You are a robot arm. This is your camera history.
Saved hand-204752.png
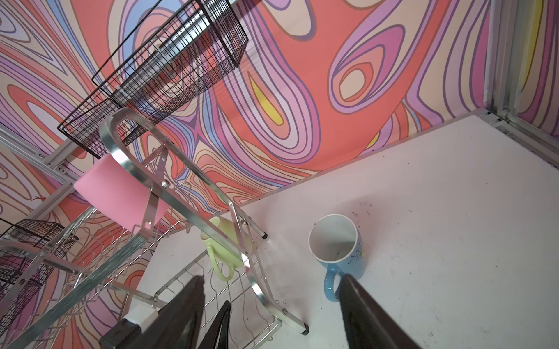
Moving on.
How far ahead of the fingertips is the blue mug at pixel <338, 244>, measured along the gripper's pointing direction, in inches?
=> Approx. 8.6 inches.
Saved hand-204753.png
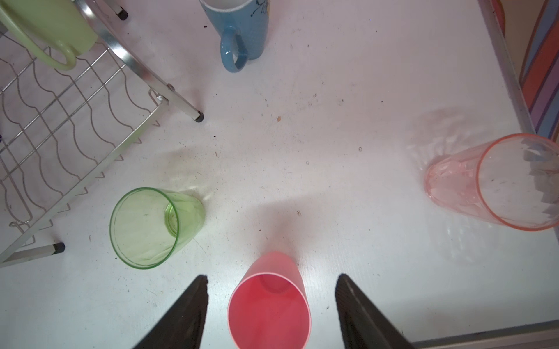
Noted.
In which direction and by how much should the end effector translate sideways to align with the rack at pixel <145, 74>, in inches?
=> That's 4.8 inches to the left.
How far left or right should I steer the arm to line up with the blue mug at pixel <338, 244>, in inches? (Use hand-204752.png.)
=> Roughly 5.5 inches to the right.
